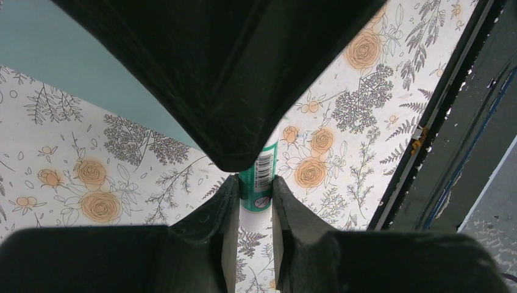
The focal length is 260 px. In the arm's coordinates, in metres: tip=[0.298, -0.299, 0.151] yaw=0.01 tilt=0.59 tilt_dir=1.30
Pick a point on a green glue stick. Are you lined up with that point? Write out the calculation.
Green glue stick: pixel (255, 178)
Going straight down, the gripper lands at: (255, 182)
Error right in the image ≈ -0.004 m
Error up in the image ≈ 0.011 m
Image right, in the arm's axes = (cos(yaw), sin(yaw)) = (cos(0.01), sin(0.01)) = (1.000, 0.010)
Image up, in the arm's axes = (-sin(yaw), cos(yaw)) = (-0.010, 1.000)
Move = error right · image right + error up · image up = -0.004 · (1.000, 0.010) + 0.011 · (-0.010, 1.000) = (-0.004, 0.011) m
Goal = tip + move = (0.298, -0.299) + (-0.004, 0.011) = (0.294, -0.288) m
Length of the move = √((-0.004)² + 0.011²) = 0.012 m
Lined up (within 0.02 m)? 0.012 < 0.02, so yes
